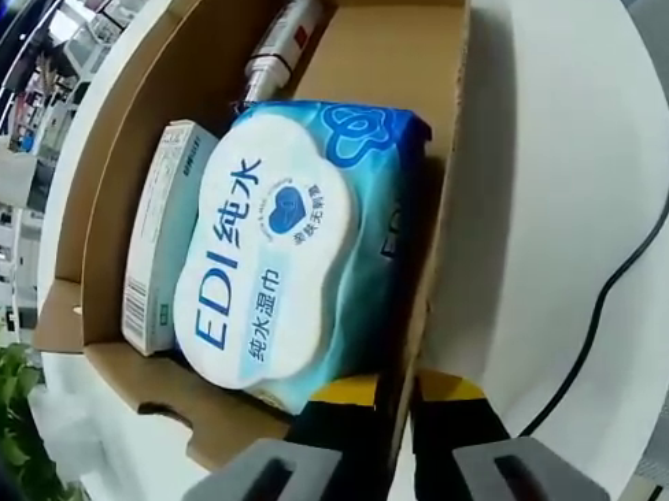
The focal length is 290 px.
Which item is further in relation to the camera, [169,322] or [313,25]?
[313,25]

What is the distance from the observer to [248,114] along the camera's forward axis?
0.12m

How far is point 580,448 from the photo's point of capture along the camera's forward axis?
0.09 metres

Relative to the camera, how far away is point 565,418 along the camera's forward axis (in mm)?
98

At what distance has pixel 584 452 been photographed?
3.45 inches

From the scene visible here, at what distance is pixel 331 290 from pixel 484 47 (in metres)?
0.18

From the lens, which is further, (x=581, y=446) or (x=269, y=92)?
(x=269, y=92)

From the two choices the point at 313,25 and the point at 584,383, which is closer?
the point at 584,383

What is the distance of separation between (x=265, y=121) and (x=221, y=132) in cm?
7.7

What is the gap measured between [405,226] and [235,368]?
0.285 ft

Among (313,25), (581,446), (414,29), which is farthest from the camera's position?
(313,25)

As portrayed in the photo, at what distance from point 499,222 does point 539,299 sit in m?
0.04

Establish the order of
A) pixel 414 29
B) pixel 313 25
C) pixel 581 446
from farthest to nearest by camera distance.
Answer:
pixel 313 25 → pixel 414 29 → pixel 581 446

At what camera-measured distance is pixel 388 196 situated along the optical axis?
0.10 meters

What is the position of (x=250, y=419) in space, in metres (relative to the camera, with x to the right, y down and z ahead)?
(-0.036, 0.064, 0.096)

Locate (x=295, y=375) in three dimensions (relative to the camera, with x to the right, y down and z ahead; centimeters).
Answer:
(-1.5, 4.3, 9.3)

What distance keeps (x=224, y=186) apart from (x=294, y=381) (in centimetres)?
7.7

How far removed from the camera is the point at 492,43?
0.14 metres

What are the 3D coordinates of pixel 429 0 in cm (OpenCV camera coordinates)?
(6.0, -19.0, 14.9)

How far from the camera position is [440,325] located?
0.13m

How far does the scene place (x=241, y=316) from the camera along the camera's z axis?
9.9cm

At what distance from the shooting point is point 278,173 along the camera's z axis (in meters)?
0.10

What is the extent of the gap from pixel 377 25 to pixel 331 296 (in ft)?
0.64
